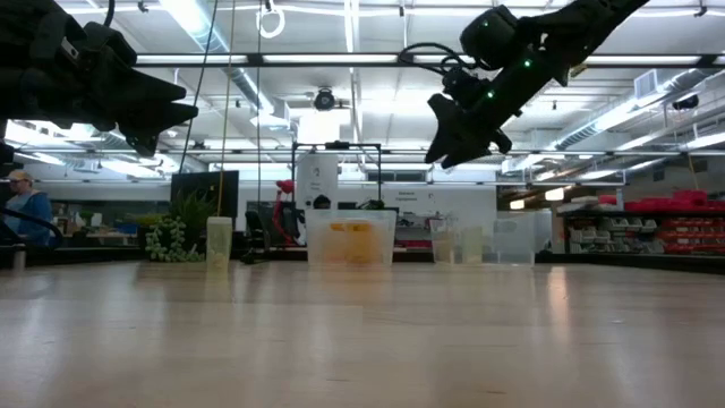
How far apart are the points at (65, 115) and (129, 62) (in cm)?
10.0
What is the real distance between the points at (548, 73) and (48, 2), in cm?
59.1
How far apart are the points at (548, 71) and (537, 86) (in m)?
0.02
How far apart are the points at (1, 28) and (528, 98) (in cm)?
60.9
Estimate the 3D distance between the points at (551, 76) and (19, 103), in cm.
61.1
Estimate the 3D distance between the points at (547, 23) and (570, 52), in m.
0.05
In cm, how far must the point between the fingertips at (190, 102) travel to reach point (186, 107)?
2.1
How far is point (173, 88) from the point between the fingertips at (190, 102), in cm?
2.5
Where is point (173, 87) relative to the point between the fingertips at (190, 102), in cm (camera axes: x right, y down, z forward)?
-0.7, -0.9, -2.3
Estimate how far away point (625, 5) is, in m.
0.45
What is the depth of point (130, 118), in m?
0.43
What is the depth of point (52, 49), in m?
0.31
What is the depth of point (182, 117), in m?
0.42
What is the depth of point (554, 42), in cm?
47.3
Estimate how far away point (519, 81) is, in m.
0.49
